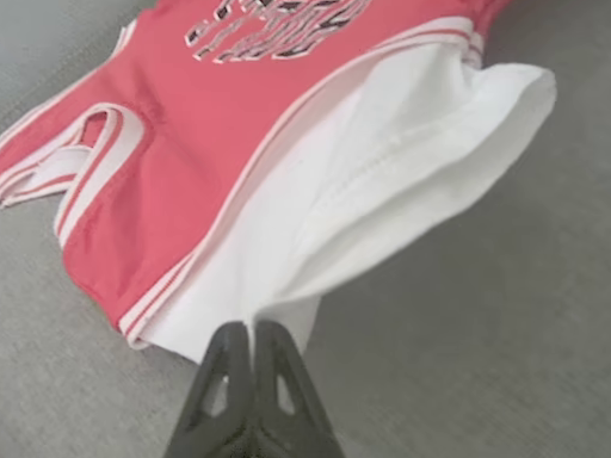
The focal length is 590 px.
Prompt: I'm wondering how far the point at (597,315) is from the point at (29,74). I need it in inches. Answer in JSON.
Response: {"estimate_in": 20.5}

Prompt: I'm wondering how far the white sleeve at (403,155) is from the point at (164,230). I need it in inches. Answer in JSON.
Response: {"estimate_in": 4.7}

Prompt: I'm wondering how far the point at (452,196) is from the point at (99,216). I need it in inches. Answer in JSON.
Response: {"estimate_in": 6.4}

